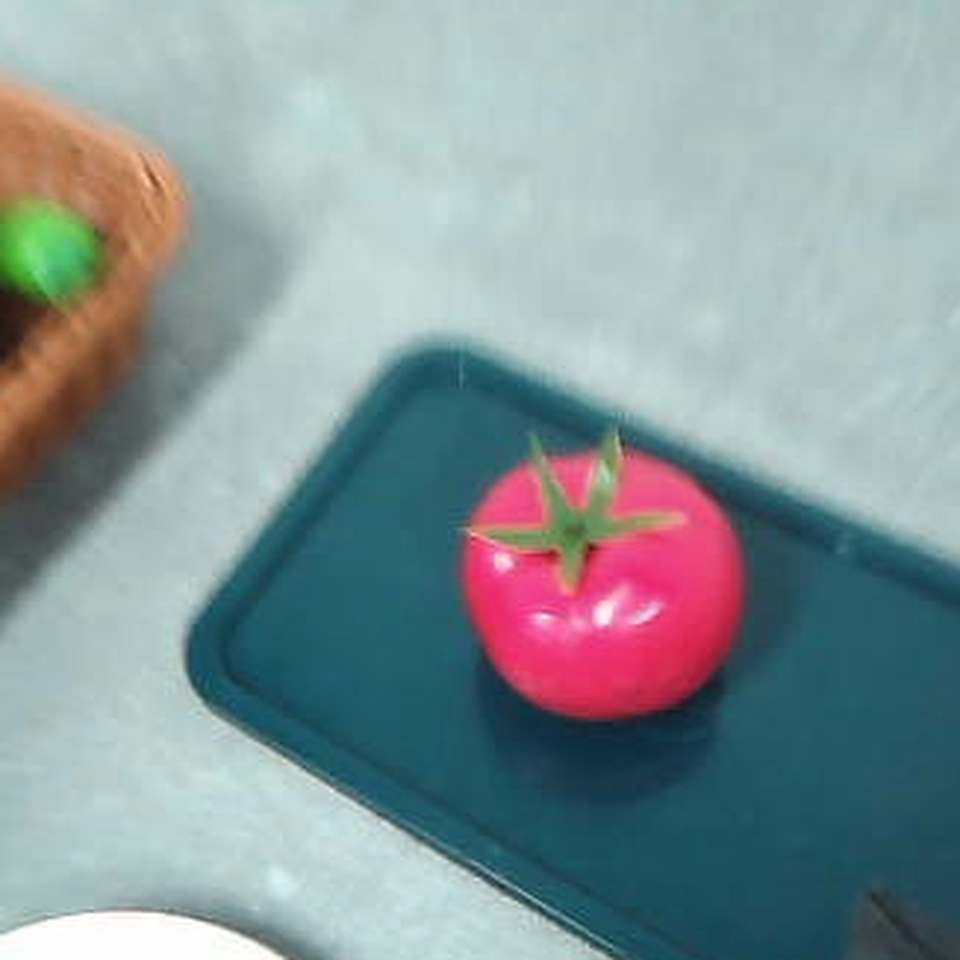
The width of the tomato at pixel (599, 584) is 0.078 meters.
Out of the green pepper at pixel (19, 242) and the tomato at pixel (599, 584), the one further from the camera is the green pepper.
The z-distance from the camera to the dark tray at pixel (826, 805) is 0.394 meters.
